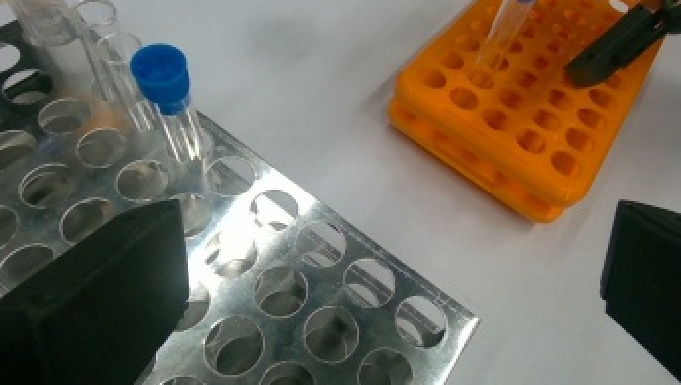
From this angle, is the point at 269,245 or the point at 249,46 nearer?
the point at 269,245

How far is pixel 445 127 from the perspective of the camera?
244 mm

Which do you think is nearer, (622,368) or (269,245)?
(269,245)

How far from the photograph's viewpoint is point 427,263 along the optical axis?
246 millimetres

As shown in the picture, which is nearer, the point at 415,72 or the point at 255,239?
the point at 255,239

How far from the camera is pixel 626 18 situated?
0.187 meters

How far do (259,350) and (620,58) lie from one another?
198 mm

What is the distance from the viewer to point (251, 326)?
5.78 inches

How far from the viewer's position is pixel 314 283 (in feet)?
0.515

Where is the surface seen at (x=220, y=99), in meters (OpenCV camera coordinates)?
(-0.080, -0.062, 0.286)

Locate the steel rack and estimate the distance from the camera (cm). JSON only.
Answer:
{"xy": [263, 285], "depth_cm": 15.5}

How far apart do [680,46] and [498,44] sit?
27.9cm

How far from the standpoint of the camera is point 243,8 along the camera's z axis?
333mm

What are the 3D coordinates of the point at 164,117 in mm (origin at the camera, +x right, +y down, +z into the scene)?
(-64, -27, 157)

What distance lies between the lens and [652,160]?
30.7cm

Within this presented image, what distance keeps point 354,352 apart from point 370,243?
0.135ft

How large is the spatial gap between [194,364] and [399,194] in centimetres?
16.3

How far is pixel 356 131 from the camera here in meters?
0.287
